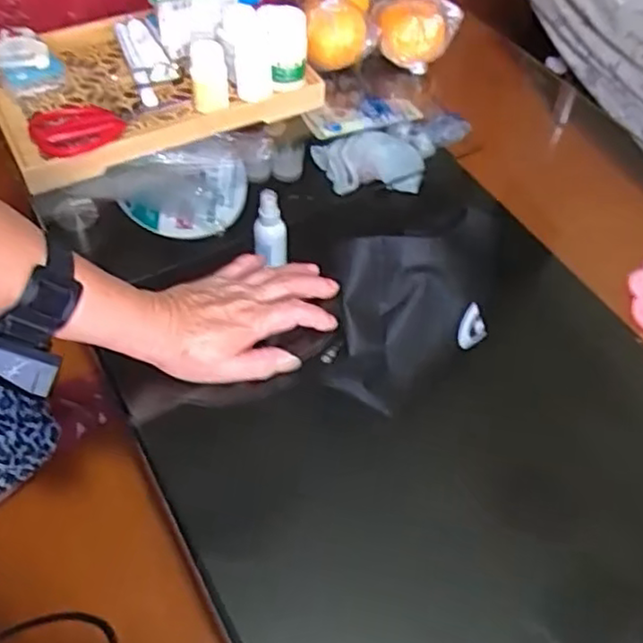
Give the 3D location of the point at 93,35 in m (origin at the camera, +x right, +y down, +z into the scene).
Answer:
(-0.265, -0.332, 0.780)

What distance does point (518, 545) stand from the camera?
3.064 feet

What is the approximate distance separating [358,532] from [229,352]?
59.3 cm

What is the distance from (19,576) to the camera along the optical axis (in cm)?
85.4

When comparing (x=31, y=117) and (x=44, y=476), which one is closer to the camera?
(x=31, y=117)

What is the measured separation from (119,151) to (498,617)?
2.480 ft

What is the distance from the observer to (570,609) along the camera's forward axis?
0.87m

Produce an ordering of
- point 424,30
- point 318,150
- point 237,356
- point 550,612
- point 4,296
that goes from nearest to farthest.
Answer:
point 4,296 < point 237,356 < point 424,30 < point 550,612 < point 318,150

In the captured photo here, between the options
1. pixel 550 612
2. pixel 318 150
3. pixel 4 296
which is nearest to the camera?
pixel 4 296

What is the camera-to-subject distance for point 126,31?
2.531 ft

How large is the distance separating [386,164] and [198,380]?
0.57 meters

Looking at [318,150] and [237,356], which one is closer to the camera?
[237,356]

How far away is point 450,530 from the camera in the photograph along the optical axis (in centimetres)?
97.2

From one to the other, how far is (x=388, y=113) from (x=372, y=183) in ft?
0.38

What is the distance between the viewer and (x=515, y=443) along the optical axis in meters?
0.97

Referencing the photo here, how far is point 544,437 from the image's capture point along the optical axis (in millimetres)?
959

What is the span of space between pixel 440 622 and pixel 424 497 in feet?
0.56

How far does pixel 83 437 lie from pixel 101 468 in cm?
5.0

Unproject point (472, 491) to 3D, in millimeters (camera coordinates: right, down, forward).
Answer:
(219, 246, 976)

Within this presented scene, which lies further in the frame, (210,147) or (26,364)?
(210,147)

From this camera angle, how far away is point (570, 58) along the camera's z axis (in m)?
1.34

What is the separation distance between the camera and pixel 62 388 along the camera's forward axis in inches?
37.82

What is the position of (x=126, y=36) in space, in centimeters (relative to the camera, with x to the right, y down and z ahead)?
(-22.3, -32.7, 77.0)
